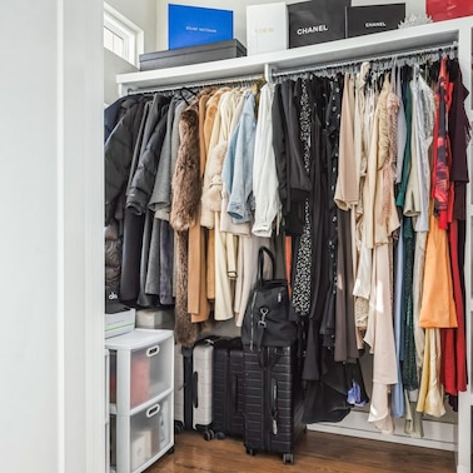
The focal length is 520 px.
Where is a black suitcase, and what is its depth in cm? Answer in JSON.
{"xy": [273, 401], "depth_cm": 210.0}
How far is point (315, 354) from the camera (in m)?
2.06
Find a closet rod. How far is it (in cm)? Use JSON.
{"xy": [368, 59], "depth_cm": 217.5}
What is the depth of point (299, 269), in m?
2.07
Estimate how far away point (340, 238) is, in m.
2.01
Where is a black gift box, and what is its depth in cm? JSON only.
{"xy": [192, 55], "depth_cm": 241.8}
